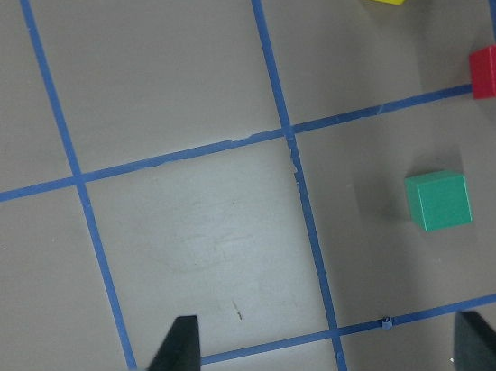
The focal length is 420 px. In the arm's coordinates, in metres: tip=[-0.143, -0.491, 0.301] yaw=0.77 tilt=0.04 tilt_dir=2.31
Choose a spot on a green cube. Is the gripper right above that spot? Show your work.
Green cube: at (437, 197)
Going straight down, the gripper lands at: (304, 204)
Offset right in the picture: about 0.131 m
Offset up in the picture: about 0.011 m
Picture right, in the arm's axes = (cos(yaw), sin(yaw)) = (cos(0.77), sin(0.77)) = (0.718, 0.696)
Picture up, in the arm's axes = (-sin(yaw), cos(yaw)) = (-0.696, 0.718)
Move = offset right * picture right + offset up * picture up = 0.131 * (0.718, 0.696) + 0.011 * (-0.696, 0.718) = (0.086, 0.099) m
Target = tip + move = (-0.143, -0.491) + (0.086, 0.099) = (-0.057, -0.392) m
Length of the move = sqrt(0.086^2 + 0.099^2) = 0.131 m
Lined up (within 0.02 m)? 0.131 >= 0.02, so no
